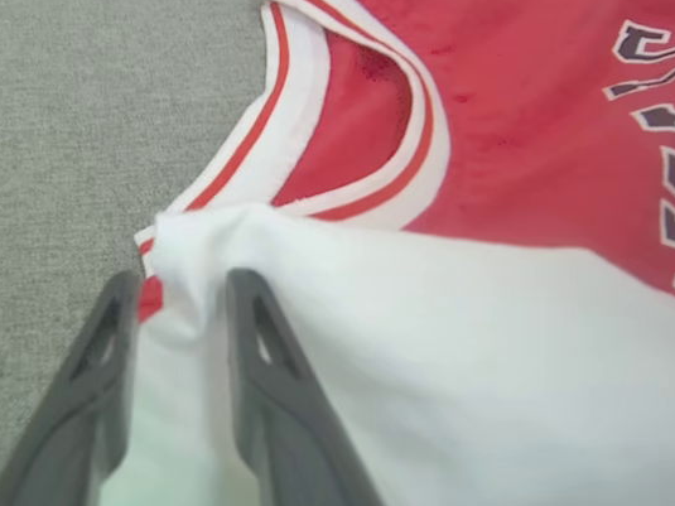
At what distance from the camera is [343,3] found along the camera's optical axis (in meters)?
0.24

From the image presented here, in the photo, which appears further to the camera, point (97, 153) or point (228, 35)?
point (228, 35)

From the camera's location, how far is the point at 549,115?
8.78 inches

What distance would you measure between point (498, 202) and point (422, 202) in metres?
0.02

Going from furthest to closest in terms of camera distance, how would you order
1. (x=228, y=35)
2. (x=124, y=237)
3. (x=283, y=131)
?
(x=228, y=35) → (x=283, y=131) → (x=124, y=237)

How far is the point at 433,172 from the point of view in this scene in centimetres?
19.1

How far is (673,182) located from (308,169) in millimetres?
102

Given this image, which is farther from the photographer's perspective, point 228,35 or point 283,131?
point 228,35

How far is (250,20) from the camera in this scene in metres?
0.25

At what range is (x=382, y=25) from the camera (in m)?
0.24

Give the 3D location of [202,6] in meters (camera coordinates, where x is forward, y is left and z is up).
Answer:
(0.253, 0.055, 0.104)

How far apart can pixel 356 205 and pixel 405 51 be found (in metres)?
0.08

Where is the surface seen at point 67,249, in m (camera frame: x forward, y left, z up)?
(0.147, 0.069, 0.001)

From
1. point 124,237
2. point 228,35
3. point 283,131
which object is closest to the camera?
point 124,237

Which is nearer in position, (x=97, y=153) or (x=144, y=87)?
(x=97, y=153)

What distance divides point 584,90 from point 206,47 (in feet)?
0.43

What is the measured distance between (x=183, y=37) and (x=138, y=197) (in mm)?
94

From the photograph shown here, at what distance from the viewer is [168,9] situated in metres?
0.25

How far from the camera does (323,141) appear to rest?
0.19 meters

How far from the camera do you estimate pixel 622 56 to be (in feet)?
0.82

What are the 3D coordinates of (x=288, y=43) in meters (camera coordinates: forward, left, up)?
(0.233, 0.018, 0.078)

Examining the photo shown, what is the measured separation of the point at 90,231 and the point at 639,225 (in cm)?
15.0

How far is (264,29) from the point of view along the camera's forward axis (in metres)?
0.25
